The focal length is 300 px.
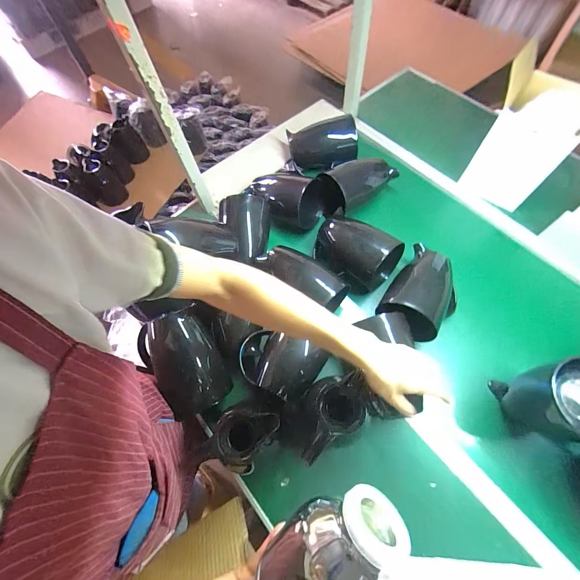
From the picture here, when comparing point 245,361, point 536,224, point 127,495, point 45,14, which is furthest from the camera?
point 45,14

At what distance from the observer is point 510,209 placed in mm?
768

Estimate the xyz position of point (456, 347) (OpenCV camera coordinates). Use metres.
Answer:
(0.473, 0.163, 0.850)

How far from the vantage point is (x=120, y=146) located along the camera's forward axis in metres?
1.539

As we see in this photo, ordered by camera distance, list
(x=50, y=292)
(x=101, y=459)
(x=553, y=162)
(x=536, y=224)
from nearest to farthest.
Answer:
(x=50, y=292) → (x=101, y=459) → (x=553, y=162) → (x=536, y=224)

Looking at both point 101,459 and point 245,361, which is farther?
point 245,361

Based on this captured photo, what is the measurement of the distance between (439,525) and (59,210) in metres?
0.722

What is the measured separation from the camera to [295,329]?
40.0 centimetres

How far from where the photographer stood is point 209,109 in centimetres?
168.3

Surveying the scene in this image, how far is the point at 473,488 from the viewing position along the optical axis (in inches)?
22.39

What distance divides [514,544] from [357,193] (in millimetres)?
746

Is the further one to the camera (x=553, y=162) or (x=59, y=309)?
(x=553, y=162)

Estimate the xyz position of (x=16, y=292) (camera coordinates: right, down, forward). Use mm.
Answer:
(-172, 2, 188)

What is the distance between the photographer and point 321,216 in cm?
79.8

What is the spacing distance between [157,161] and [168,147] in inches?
4.19

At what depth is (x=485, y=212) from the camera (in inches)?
31.17

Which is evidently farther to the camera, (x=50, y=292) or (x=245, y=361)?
(x=245, y=361)

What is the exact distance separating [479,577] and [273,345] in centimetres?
43.1

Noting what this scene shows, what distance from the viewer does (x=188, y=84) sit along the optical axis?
1791 millimetres

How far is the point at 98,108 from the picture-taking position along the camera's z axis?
1619 mm

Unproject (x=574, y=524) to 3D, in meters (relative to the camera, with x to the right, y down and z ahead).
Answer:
(0.480, 0.395, 0.504)

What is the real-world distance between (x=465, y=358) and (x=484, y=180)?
0.474m

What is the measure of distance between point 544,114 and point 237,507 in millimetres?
1032
